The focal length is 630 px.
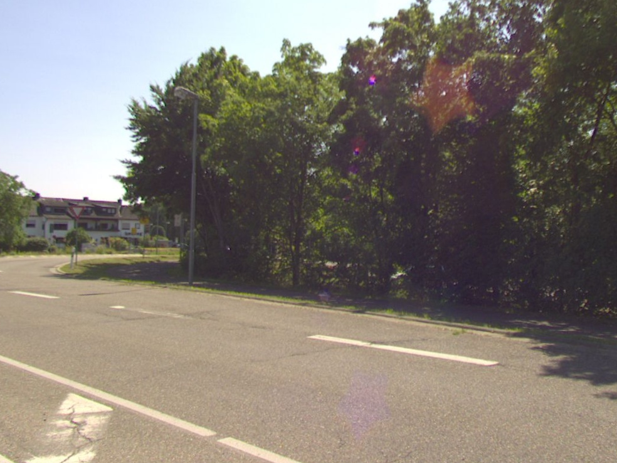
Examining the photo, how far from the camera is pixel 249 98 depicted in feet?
92.4

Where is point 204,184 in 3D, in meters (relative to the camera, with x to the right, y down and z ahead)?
(-5.32, -2.33, 32.25)

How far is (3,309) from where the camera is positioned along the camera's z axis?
43.4 ft

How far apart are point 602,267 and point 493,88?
4.61 metres

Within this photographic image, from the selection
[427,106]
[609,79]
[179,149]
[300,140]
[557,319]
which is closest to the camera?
[609,79]

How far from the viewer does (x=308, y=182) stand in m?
27.1

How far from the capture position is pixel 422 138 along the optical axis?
16.6 metres

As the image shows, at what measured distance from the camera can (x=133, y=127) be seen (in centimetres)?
3290

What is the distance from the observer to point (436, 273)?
17.9 m

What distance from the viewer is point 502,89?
1432 centimetres

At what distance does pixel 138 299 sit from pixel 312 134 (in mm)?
11443

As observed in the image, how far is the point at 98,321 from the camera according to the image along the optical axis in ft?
36.0

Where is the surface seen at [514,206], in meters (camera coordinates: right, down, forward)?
(5.33, -0.62, 15.96)

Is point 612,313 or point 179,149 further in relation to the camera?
point 179,149

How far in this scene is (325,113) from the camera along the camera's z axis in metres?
23.6

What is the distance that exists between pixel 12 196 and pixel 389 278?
7050 cm

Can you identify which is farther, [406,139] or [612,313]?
[406,139]

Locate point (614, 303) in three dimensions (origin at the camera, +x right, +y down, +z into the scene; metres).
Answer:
(6.85, 1.58, 13.77)

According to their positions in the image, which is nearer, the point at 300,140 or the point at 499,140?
the point at 499,140

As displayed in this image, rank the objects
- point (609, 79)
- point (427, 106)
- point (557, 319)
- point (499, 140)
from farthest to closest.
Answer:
point (427, 106) > point (499, 140) > point (557, 319) > point (609, 79)

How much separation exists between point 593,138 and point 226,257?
63.5ft

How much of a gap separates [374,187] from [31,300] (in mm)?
12555

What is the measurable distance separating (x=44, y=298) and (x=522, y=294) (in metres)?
11.9
